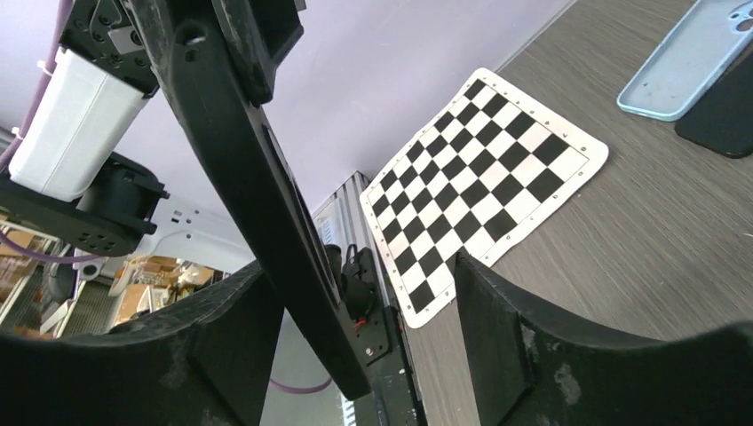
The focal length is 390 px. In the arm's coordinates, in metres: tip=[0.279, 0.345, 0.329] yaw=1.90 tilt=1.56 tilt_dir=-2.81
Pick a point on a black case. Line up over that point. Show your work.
Black case: at (715, 124)
Where the gripper would land: (624, 401)
Gap right in the picture ≈ 0.168 m
Gap up in the picture ≈ 0.216 m
Picture right, in the arm's axes = (cos(yaw), sin(yaw)) = (cos(1.90), sin(1.90)) = (-0.323, 0.946)
Picture up, in the arm's axes = (-sin(yaw), cos(yaw)) = (-0.946, -0.323)
Move = gap right × picture right + gap up × picture up = 0.168 × (-0.323, 0.946) + 0.216 × (-0.946, -0.323) = (-0.259, 0.089) m
Goal = tip + move = (0.279, 0.345) + (-0.259, 0.089) = (0.020, 0.434) m
Length of the move = √((-0.259)² + 0.089²) = 0.274 m
Lined up already (within 0.02 m)? 0.274 ≥ 0.02, so no
